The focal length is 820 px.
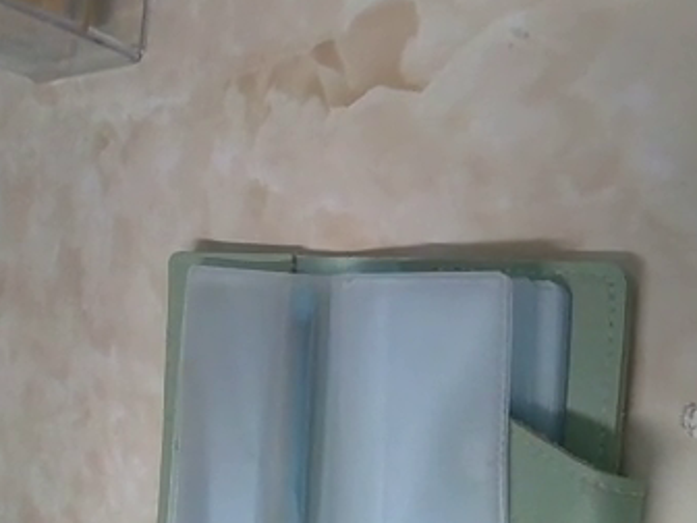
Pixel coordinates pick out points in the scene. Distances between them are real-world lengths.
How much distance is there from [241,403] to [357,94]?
0.093 meters

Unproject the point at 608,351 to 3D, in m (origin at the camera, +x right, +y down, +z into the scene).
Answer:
(0.052, 0.018, 0.162)

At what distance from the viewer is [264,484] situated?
22.2 cm

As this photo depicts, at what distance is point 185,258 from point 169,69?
0.238 feet

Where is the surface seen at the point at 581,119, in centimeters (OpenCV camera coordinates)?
(4.9, -3.0, 17.4)

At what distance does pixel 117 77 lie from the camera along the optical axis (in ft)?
1.064

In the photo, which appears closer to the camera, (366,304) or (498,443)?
(498,443)

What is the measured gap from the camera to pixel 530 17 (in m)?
0.185

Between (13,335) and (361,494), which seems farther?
(13,335)

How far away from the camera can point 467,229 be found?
0.194 m

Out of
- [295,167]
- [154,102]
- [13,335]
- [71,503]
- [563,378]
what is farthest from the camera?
[13,335]

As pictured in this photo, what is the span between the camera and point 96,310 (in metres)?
0.322

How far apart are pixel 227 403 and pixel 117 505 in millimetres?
94

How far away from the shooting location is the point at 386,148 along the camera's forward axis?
0.215 metres

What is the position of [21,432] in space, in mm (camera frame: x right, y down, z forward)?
(-148, 77, 365)

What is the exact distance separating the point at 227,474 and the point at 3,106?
0.858 feet

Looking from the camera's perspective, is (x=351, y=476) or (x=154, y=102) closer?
(x=351, y=476)

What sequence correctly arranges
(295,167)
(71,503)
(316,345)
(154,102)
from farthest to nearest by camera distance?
(71,503), (154,102), (295,167), (316,345)

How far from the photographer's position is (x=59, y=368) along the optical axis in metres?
0.342

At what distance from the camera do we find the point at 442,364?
0.181 meters

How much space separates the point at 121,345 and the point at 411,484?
6.22 inches

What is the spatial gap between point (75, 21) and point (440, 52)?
153mm

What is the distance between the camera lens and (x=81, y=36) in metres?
0.296
